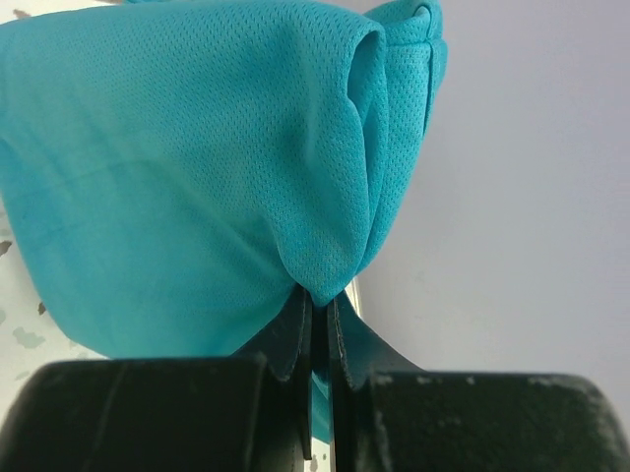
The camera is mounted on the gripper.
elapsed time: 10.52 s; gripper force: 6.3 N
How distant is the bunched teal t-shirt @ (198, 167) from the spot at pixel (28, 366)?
23.5 cm.
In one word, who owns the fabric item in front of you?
Unknown
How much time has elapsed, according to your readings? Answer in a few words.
10.52 s
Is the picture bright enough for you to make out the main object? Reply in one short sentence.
Yes, the scene is lit well enough to see the main object clearly.
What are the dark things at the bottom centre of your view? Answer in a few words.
Your gripper's black fingers
